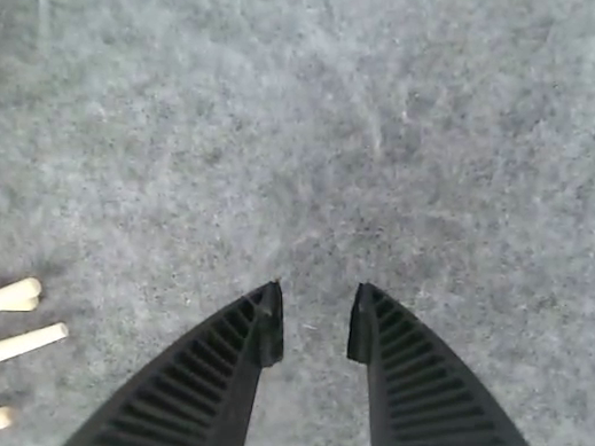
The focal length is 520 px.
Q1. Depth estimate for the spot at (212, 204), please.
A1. 15.3 cm

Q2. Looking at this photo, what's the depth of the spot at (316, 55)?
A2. 15.0 cm

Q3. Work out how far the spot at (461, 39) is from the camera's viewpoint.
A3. 14.8 cm

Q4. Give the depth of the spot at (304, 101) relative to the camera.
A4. 15.0 cm

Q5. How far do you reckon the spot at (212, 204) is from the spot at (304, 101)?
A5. 4.0 cm

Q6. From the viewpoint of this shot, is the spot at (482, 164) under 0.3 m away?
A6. yes

